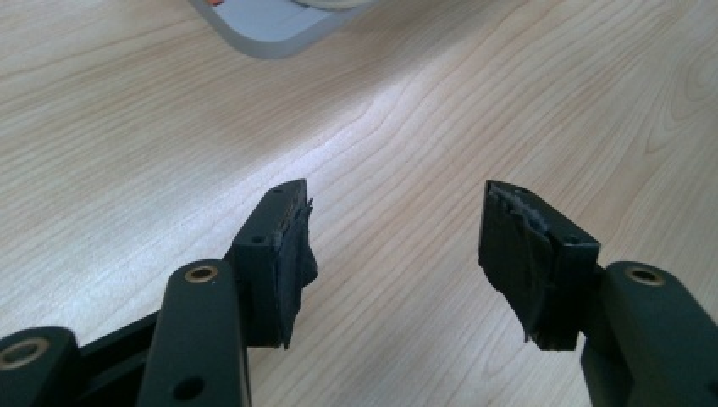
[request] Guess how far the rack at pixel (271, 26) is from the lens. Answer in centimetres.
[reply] 17.1 centimetres.
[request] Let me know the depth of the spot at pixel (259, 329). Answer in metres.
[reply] 0.077 metres.
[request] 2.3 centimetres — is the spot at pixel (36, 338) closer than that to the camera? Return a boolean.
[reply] False
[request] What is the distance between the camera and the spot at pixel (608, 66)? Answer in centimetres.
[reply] 25.3 centimetres.
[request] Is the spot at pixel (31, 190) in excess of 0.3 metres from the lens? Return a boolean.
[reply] False
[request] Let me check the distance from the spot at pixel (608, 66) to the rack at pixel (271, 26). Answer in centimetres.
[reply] 22.9 centimetres.
